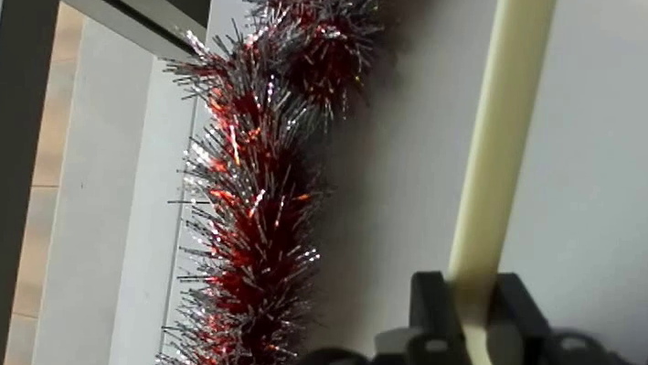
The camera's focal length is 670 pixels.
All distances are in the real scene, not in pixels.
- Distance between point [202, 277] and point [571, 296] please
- Measured point to point, point [202, 277] and point [571, 296] are 20.5 cm apart.
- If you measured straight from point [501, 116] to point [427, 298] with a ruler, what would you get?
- Straight-line distance, point [501, 116] to point [427, 298]: 4.4 cm.
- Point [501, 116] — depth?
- The depth at point [501, 116] is 14.0 cm.
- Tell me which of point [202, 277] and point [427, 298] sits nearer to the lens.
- Of point [202, 277] and point [427, 298], the camera is closer to point [427, 298].
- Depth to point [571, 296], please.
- The distance between the lens and point [571, 296] is 33.8 cm.
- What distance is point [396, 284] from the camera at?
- The range from the camera to point [396, 284] is 38.3 cm.
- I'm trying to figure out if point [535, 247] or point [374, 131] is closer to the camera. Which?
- Looking at point [535, 247] and point [374, 131], the camera sits closer to point [535, 247].
